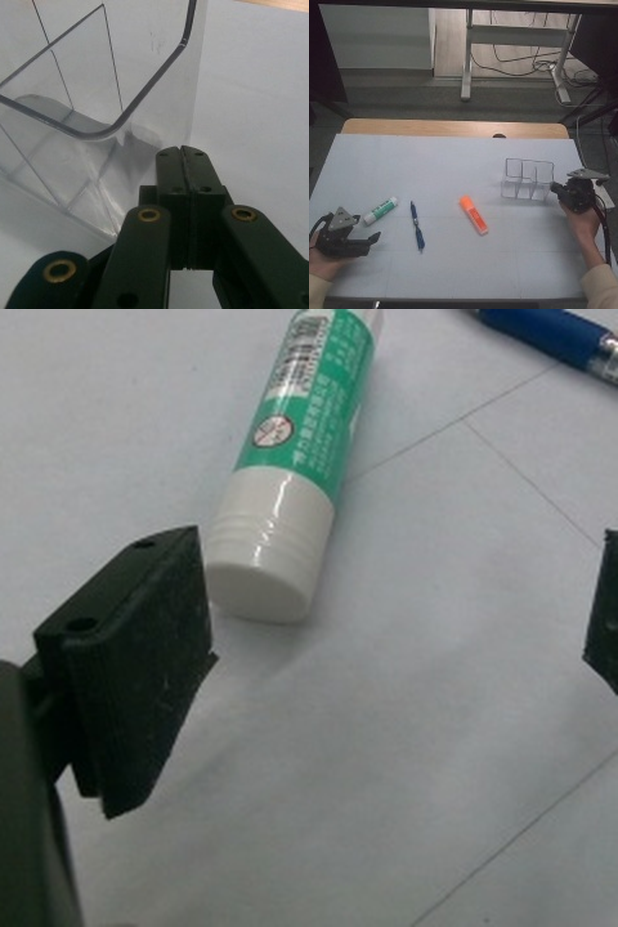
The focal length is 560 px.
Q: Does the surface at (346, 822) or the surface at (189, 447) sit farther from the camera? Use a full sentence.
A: Of the surface at (346, 822) and the surface at (189, 447), the more distant from the viewpoint is the surface at (189, 447).
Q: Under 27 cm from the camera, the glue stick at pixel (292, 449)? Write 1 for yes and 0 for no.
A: 1
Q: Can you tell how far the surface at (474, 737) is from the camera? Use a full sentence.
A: The range from the camera to the surface at (474, 737) is 11.7 cm.
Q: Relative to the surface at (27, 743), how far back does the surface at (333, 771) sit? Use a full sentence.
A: Relative to the surface at (27, 743), the surface at (333, 771) is further back by 5.3 cm.
